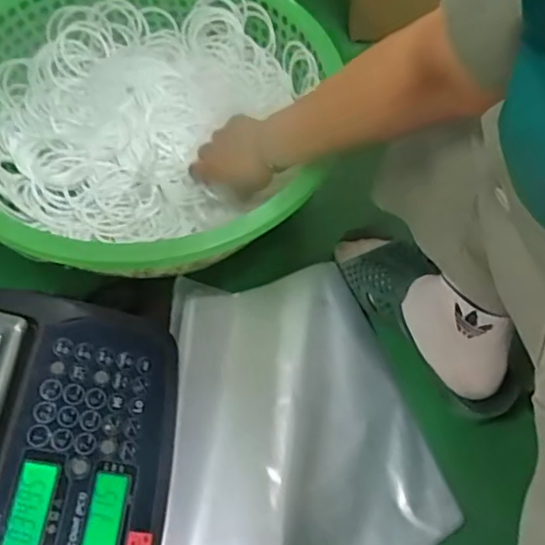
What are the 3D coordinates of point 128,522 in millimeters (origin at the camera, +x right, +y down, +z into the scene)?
(-113, 194, 465)

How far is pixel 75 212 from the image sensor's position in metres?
0.645

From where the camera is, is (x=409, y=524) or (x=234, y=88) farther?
(x=234, y=88)

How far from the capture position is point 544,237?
10.42 inches

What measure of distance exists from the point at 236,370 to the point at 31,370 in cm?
24.2

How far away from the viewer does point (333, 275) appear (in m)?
0.629

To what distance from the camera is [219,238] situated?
0.510 metres

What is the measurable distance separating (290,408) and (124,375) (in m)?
0.164

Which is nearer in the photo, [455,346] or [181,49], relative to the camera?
[455,346]

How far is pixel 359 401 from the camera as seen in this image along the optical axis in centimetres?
59.5

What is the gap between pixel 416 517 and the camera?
558 mm

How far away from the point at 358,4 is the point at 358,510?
0.648m

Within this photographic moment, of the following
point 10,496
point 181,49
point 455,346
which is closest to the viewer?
point 10,496

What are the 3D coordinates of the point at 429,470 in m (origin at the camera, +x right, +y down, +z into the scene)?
(0.153, 0.192, 0.581)

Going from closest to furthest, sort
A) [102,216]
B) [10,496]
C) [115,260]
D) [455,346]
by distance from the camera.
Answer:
[10,496] < [115,260] < [455,346] < [102,216]

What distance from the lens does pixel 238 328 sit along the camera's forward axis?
64.2 centimetres

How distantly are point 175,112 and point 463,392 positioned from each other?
0.442 m

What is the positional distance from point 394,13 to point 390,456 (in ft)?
2.001

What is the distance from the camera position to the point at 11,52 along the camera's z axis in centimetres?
66.4

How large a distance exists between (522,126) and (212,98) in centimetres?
48.9

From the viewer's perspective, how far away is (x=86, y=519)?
1.481 ft

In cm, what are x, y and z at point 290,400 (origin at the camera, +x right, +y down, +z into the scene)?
(1.8, 12.4, 57.3)

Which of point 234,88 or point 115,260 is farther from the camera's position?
point 234,88
